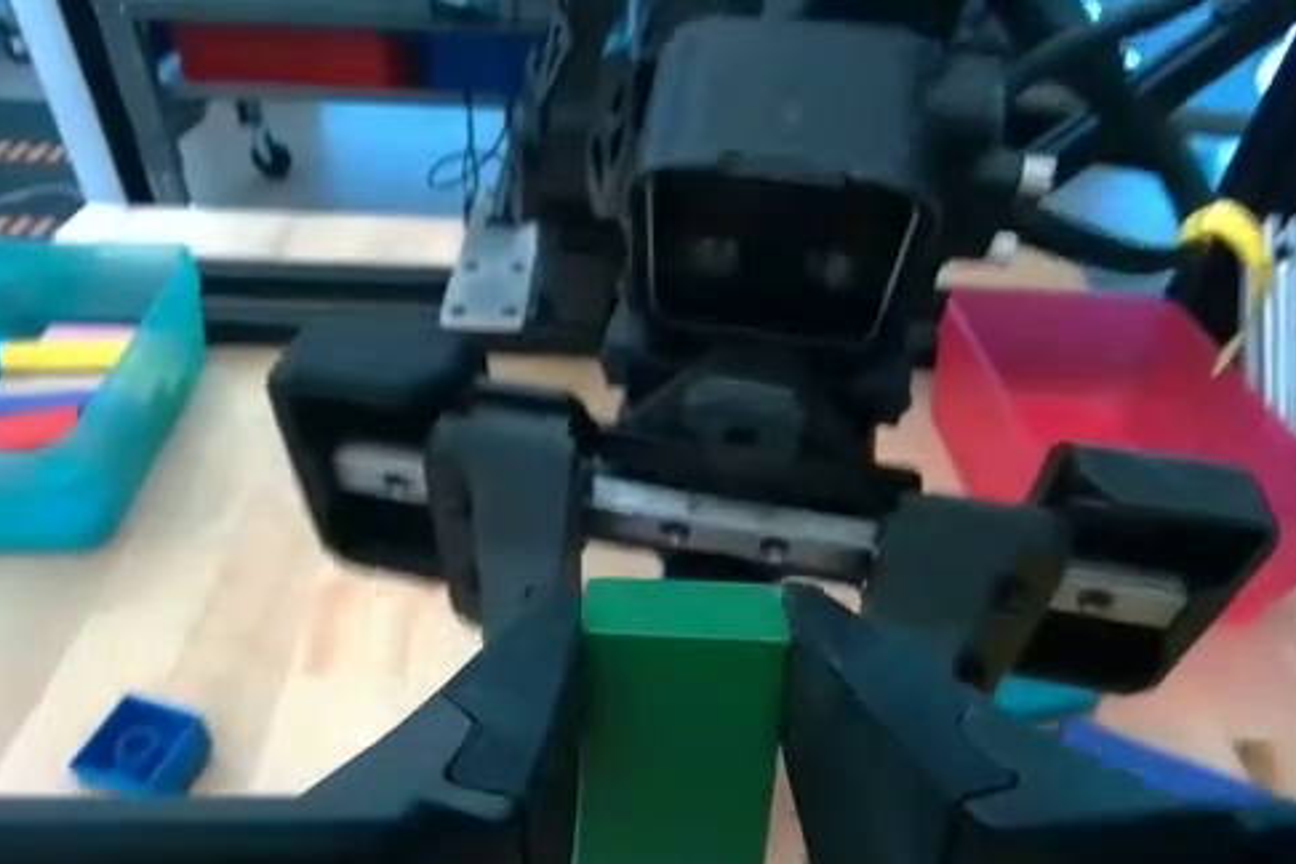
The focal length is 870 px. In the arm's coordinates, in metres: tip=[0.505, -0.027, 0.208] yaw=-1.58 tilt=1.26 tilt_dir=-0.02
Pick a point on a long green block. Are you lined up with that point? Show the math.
Long green block: pixel (676, 734)
Going straight down, the gripper lands at: (676, 639)
Offset right in the picture ≈ -0.002 m
Offset up in the picture ≈ -0.014 m
Picture right, in the arm's axes = (cos(yaw), sin(yaw)) = (cos(-1.58), sin(-1.58)) = (-0.009, -1.000)
Picture up, in the arm's axes = (-sin(yaw), cos(yaw)) = (1.000, -0.009)
Move = offset right × picture right + offset up × picture up = -0.002 × (-0.009, -1.000) + (-0.014) × (1.000, -0.009) = (-0.014, 0.002) m
New position = tip + move = (0.505, -0.027) + (-0.014, 0.002) = (0.491, -0.025) m
Distance to move = √((-0.014)² + 0.002²) = 0.014 m
Lined up (within 0.02 m)? 0.014 < 0.02, so yes
